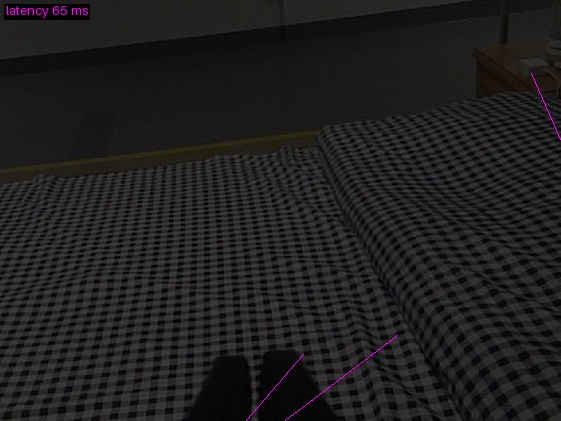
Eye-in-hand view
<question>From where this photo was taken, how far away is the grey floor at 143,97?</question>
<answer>About 3765 millimetres</answer>
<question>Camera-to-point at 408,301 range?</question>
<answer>About 875 millimetres</answer>
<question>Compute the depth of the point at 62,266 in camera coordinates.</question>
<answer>About 1115 millimetres</answer>
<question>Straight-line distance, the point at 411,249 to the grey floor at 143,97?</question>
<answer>About 3035 millimetres</answer>
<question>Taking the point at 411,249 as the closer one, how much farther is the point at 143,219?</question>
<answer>About 313 millimetres</answer>
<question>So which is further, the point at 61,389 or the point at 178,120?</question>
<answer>The point at 178,120</answer>
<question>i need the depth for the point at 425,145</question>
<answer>About 1254 millimetres</answer>
